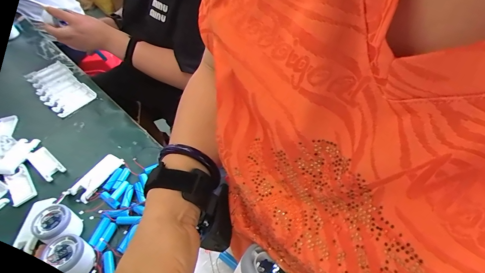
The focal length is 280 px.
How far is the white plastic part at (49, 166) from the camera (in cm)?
60.1
